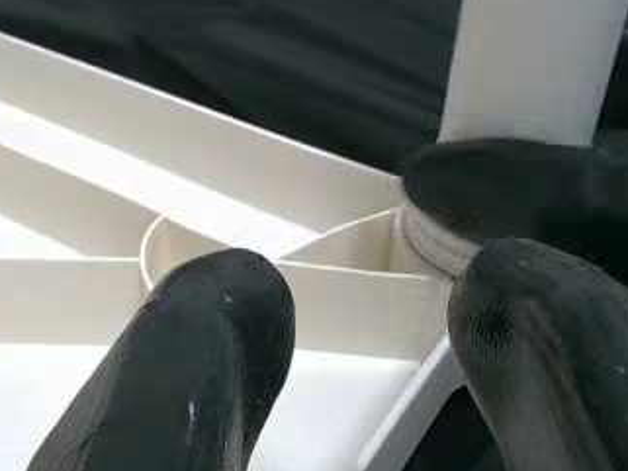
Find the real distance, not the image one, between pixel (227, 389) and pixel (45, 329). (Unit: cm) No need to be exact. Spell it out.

thirteen centimetres

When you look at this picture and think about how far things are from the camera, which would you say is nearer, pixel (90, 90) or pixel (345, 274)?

pixel (345, 274)

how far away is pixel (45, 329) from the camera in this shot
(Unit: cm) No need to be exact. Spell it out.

nineteen centimetres

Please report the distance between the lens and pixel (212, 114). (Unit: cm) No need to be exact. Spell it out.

twenty-three centimetres

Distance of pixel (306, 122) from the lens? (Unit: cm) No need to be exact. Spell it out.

twenty-eight centimetres

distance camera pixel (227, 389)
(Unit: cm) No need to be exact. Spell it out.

seven centimetres

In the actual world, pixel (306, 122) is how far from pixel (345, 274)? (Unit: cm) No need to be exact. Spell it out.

eleven centimetres

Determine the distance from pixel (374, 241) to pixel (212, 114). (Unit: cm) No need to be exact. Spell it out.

six centimetres

